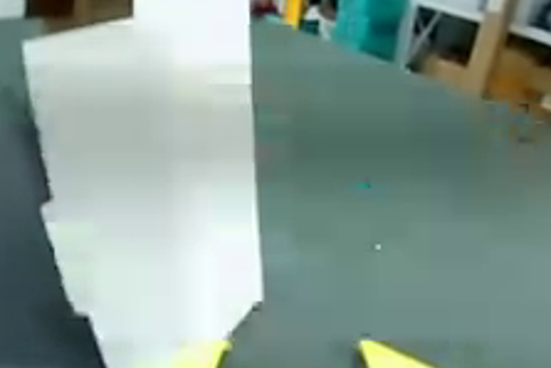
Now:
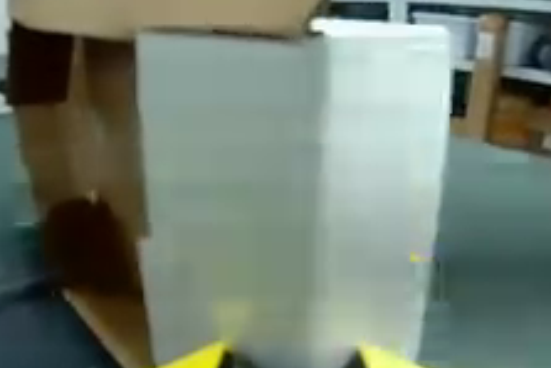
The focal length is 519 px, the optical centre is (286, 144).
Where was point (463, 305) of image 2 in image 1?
[362, 197]
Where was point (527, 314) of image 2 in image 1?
[411, 213]
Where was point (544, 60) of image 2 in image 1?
out of view
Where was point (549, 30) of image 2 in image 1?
out of view
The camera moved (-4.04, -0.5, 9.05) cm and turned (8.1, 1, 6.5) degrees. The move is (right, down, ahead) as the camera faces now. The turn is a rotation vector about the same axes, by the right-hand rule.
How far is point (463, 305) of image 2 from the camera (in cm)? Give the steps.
Same point in image 1: (362, 197)
Lens distortion: too large to triangulate
Depth by eye ≈ 25.3 cm
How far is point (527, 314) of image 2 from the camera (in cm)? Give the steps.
Same point in image 1: (411, 213)
Lens distortion: too large to triangulate
Depth by eye ≈ 23.9 cm
